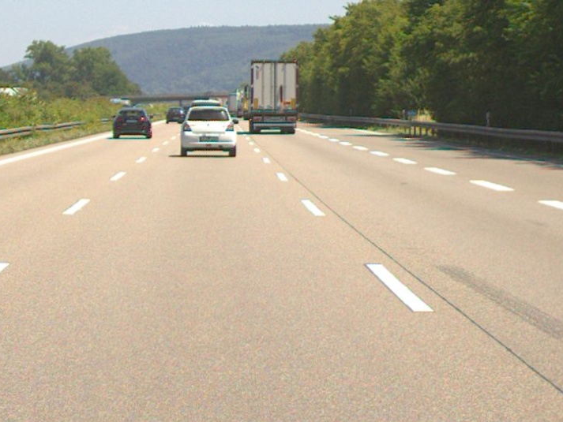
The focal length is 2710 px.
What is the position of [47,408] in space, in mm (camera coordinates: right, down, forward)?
(-1151, 971, 13364)

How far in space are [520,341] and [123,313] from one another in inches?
135

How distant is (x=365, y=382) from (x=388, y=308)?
209 inches

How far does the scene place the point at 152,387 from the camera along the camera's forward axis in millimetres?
14342

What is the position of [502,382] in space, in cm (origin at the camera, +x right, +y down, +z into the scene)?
(120, 92, 1468)

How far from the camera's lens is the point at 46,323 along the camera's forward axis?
18.4 meters

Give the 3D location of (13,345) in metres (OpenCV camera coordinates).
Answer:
(-1.67, 0.83, 16.84)

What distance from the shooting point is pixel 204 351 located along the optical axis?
16.3 m

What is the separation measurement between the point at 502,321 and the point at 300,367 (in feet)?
12.6

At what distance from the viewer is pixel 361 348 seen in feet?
54.9

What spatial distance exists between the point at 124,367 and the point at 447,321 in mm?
3788

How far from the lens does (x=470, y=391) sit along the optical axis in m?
14.3

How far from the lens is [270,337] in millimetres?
17381

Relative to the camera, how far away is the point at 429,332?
17882mm

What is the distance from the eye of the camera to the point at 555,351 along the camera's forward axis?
16.7 meters

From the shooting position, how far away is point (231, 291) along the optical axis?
21.4 m
